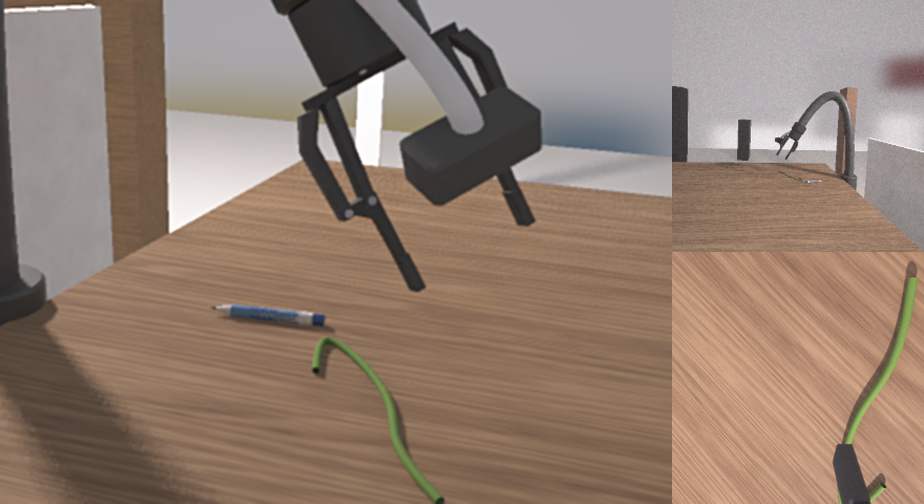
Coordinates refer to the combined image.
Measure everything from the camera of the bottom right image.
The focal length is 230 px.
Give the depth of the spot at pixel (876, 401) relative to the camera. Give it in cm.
17.9 cm.
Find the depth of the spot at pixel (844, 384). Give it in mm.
184 mm.
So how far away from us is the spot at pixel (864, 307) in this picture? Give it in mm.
161 mm.
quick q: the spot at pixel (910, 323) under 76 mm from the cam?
No.
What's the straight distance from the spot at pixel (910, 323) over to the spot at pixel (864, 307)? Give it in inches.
1.2 in.
